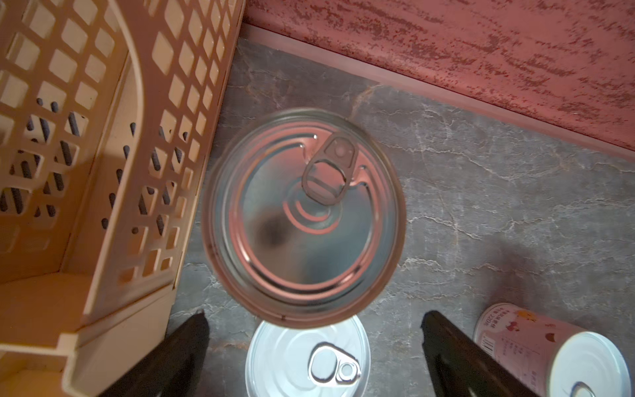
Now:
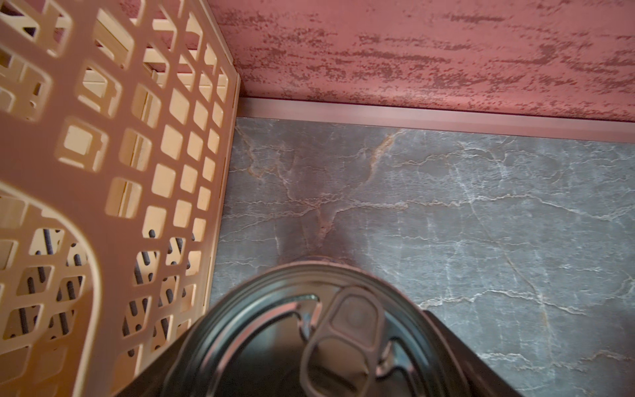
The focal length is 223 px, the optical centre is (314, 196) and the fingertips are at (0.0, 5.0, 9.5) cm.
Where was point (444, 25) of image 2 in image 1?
out of view
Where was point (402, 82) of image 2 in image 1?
[387, 43]
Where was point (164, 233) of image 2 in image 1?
[181, 106]
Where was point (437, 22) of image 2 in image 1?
out of view
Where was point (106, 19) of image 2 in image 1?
out of view
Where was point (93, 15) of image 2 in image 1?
out of view
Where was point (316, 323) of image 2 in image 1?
[315, 151]
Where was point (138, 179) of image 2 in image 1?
[172, 43]
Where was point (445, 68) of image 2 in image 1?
[422, 38]
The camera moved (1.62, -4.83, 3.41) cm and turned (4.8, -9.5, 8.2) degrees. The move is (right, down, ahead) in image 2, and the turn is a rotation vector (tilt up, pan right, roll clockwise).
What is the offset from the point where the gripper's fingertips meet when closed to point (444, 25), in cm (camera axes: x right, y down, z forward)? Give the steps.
Same point in image 1: out of view, so can't triangulate
Depth by eye ≈ 14.5 cm
Right of the camera ≈ 8.5 cm
Down from the camera ≈ -10.5 cm
Offset = (right, down, depth) − fingertips = (8.5, -10.5, 14.5) − (0.0, 5.0, 9.5) = (8.5, -15.5, 5.0) cm
If I closed now, would that point be between the fingertips? no
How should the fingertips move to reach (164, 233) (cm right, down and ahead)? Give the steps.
Same point in image 1: (181, 106)
Lens distortion: small, but non-square pixels can throw off triangulation
Depth by eye ≈ 12.0 cm
Right of the camera = (x − centre x) × depth ÷ focal length = (164 − 314) × 12.0 ÷ 223 = -8.1 cm
Down from the camera = (y − centre y) × depth ÷ focal length = (233 − 196) × 12.0 ÷ 223 = 2.0 cm
Offset = (right, down, depth) − fingertips = (-8.1, 2.0, 12.0) − (0.0, 5.0, 9.5) = (-8.1, -3.0, 2.5) cm
If I closed now, would that point be between the fingertips? no
